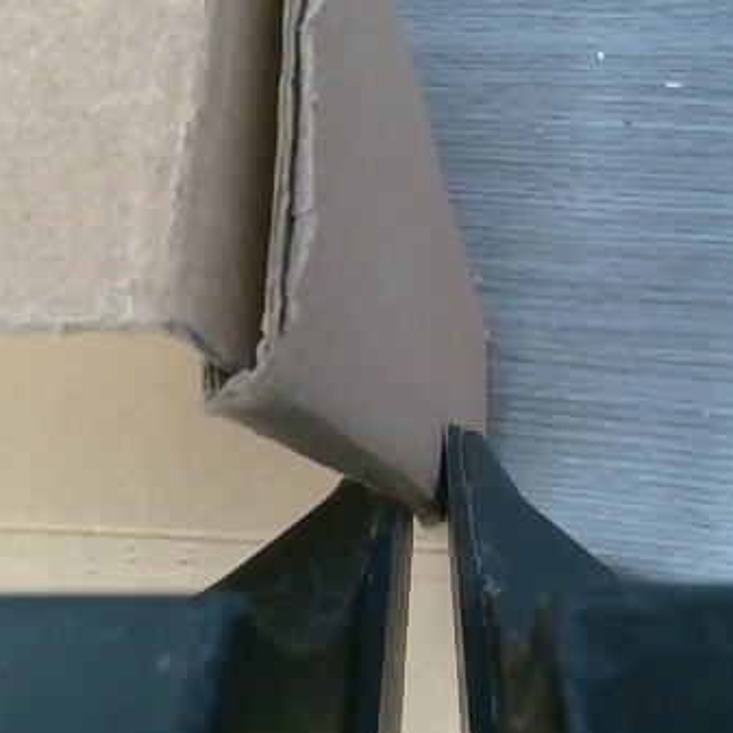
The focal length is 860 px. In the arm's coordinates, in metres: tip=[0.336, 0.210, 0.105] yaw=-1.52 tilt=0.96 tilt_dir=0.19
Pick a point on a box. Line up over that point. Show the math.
Box: at (96, 183)
Where the gripper would land: (423, 442)
Error right in the image: about -0.004 m
Error up in the image: about 0.022 m
Image right, in the arm's axes = (cos(yaw), sin(yaw)) = (cos(-1.52), sin(-1.52)) = (0.051, -0.999)
Image up, in the arm's axes = (-sin(yaw), cos(yaw)) = (0.999, 0.051)
Move = error right * image right + error up * image up = -0.004 * (0.051, -0.999) + 0.022 * (0.999, 0.051) = (0.022, 0.005) m
Target = tip + move = (0.336, 0.210) + (0.022, 0.005) = (0.358, 0.215) m
Distance to move = sqrt(0.022^2 + 0.005^2) = 0.023 m
Lined up to begin with (within 0.02 m)? 0.023 >= 0.02, so no
